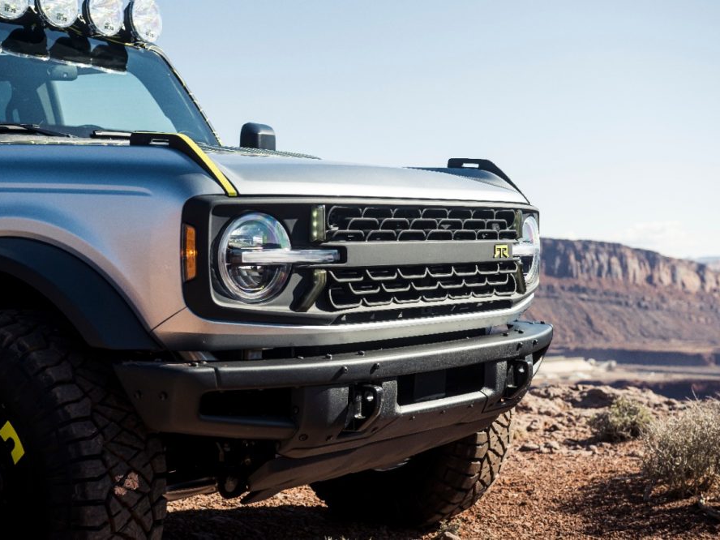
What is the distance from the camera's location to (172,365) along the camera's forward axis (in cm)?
285

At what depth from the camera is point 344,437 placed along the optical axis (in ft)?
10.5

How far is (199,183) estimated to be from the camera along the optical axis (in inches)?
113

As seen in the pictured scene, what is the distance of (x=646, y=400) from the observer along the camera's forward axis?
458 inches

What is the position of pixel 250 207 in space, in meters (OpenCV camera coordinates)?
(-0.35, -0.20, 2.92)

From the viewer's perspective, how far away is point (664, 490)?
19.0 feet

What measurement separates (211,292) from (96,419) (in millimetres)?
568

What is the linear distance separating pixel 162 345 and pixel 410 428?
3.41ft

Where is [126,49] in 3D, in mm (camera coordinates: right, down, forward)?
(-1286, -1215, 4964)

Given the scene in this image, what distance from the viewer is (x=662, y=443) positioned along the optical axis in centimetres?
589

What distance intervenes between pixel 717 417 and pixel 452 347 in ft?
10.1

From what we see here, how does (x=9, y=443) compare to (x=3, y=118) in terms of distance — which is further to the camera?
(x=3, y=118)

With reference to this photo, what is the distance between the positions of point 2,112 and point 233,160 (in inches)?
57.9

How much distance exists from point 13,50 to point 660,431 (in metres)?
4.63

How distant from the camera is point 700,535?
4986 millimetres

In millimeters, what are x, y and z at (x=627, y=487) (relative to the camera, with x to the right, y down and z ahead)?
(1781, 1451, 6064)

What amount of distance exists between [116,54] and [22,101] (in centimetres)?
82

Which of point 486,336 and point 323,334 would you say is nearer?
point 323,334

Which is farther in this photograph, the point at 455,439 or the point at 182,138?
the point at 455,439

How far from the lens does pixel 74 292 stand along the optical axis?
291cm

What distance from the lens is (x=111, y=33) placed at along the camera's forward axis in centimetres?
469
